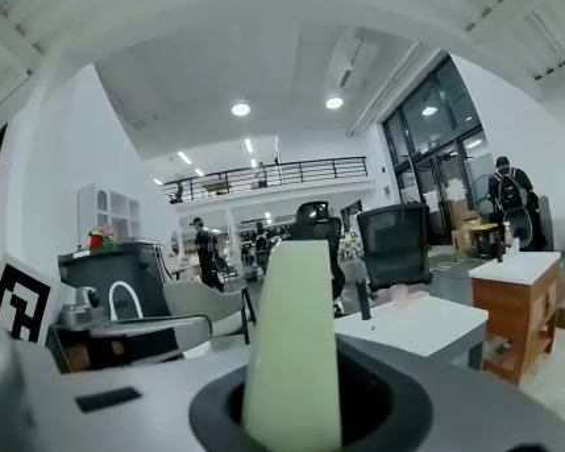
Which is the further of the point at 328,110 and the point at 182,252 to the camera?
the point at 328,110

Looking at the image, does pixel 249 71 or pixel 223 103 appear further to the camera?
pixel 223 103

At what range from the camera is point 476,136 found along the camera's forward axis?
280.4 cm

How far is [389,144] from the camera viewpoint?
5.819 metres

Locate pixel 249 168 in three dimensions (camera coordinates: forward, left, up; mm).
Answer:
(7061, 1198, 2059)

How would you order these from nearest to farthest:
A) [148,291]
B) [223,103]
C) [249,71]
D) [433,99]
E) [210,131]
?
[148,291]
[433,99]
[249,71]
[223,103]
[210,131]

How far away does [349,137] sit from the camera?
6.986 metres

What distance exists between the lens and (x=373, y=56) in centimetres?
402.0

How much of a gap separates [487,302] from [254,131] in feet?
25.155

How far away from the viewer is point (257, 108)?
20.374 feet

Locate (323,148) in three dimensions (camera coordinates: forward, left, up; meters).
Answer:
(7.011, -1.442, 2.893)

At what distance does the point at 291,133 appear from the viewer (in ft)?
23.348

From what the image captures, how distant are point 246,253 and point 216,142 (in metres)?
4.088

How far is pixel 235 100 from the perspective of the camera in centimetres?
581.1

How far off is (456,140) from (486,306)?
4404 millimetres

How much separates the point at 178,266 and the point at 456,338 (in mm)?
4308

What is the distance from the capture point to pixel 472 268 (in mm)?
2224

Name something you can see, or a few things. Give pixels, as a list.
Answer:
- pale green soap dish (294, 348)
